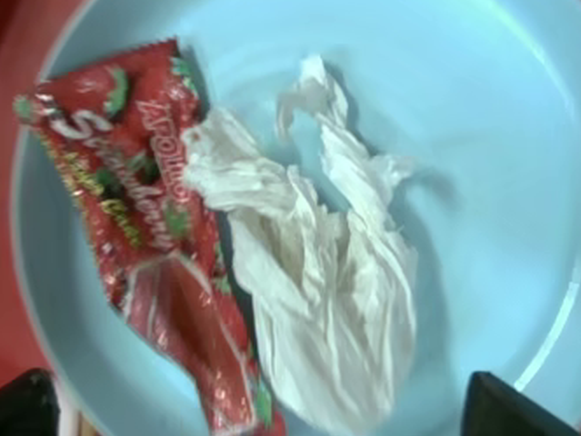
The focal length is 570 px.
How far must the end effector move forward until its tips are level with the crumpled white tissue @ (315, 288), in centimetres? 6.8
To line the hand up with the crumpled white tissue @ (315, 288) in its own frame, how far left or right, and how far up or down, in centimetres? 1.6 right, 2.4 down
